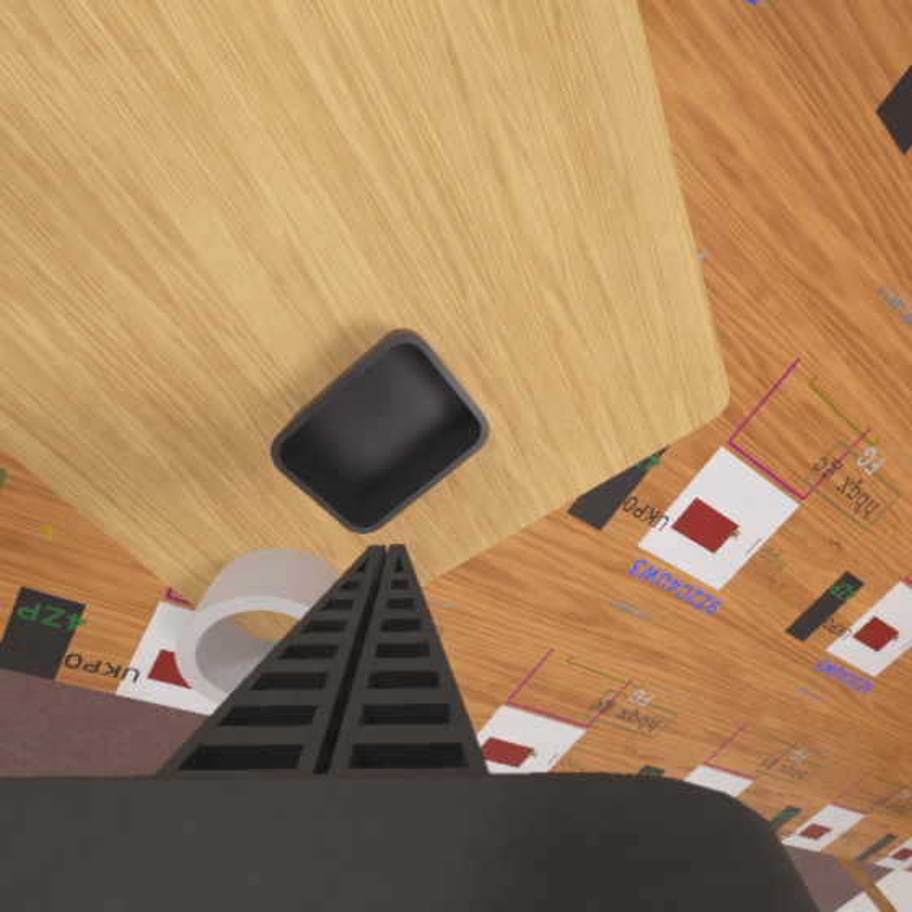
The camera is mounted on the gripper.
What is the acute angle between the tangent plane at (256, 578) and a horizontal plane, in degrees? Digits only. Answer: 90
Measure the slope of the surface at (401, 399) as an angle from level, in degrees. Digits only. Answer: 0
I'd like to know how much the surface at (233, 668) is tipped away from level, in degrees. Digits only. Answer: 90
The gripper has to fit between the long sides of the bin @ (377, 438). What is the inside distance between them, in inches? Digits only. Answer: 2.7
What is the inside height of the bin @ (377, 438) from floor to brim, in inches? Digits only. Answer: 1.7
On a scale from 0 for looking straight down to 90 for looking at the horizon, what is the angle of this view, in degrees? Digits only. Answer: 23
